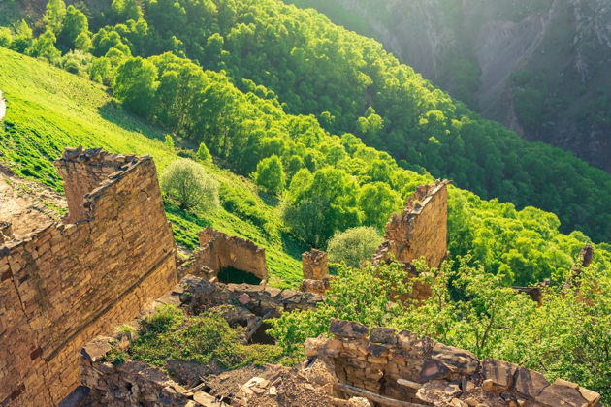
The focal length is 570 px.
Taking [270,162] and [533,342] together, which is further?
[270,162]

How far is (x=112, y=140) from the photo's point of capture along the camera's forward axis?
52094 millimetres

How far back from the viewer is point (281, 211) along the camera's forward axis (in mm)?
55562

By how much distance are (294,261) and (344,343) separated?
33.8 metres

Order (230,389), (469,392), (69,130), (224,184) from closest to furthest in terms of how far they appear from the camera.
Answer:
1. (469,392)
2. (230,389)
3. (69,130)
4. (224,184)

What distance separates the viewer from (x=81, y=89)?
2810 inches

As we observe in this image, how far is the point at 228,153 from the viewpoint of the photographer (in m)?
72.6

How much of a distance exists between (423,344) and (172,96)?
68.0 metres

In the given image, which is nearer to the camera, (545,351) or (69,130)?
(545,351)

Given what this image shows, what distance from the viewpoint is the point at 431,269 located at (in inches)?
648

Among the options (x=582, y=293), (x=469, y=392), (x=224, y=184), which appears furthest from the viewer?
(x=224, y=184)

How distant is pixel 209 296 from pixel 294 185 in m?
41.9

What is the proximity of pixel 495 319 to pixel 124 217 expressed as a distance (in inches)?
463

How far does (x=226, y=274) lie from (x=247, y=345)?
19245 mm

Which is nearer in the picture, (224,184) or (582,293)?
(582,293)

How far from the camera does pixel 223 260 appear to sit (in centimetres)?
3394

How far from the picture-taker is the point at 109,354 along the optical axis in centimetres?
1394

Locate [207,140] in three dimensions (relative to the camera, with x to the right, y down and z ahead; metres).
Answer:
(-12.72, -8.21, 74.25)

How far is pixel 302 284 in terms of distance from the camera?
26.5 metres

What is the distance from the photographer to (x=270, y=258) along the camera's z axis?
42.3m

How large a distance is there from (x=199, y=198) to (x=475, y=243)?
78.2 feet

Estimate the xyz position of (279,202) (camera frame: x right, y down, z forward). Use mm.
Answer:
(-2810, -159, 62844)

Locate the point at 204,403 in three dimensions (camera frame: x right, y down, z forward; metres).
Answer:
(-2.17, 4.28, 12.28)
